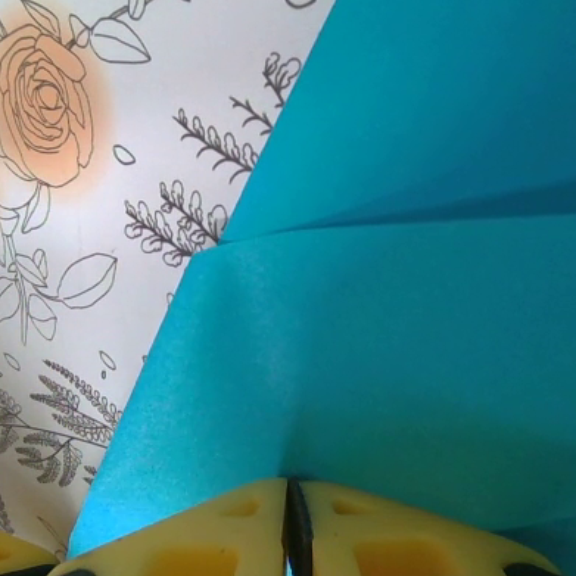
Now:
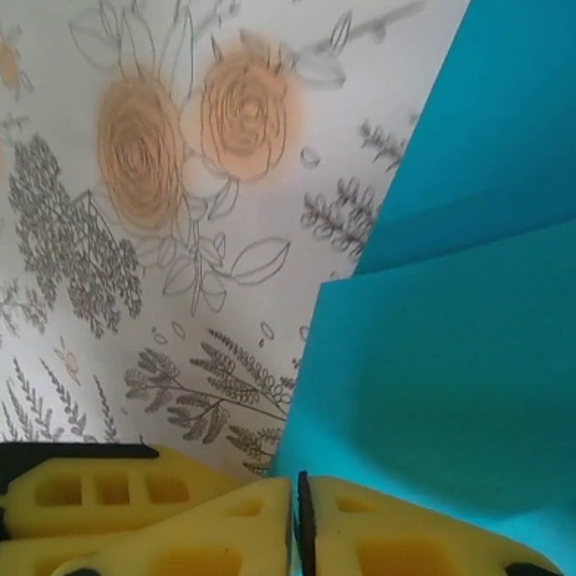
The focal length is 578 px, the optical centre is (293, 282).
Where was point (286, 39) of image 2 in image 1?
[75, 6]
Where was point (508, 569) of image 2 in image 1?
on the gripper
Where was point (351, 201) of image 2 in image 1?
[177, 207]
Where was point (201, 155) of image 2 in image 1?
[1, 155]
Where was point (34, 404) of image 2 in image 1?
out of view
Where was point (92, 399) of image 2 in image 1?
out of view
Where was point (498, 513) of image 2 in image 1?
hidden
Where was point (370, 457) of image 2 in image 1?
hidden
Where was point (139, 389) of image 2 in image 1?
out of view
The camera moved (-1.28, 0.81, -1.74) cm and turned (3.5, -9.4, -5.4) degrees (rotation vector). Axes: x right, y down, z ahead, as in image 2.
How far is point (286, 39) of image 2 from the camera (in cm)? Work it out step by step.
In image 1: (75, 6)
Lens distortion: small
Without the rotation = (75, 6) rotated by (-3.5, 9.4, 5.4) degrees = (205, 45)
Parallax in x = 205 - 286 = -81 px
Pixels from centre = 205 - 293 = -88 px
Depth = (focal length · move right - pixels from centre · move ahead) / parallax = (578 · (-1.28) - (-88) · (-1.74)) / (-81) = (-739.84 - 153.12) / (-81) = -892.96 / (-81) = 11.0 cm
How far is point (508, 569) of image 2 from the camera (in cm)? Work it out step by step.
In image 1: it moves with the camera, so can't triangulate
Estimated depth ≈ 6.1 cm
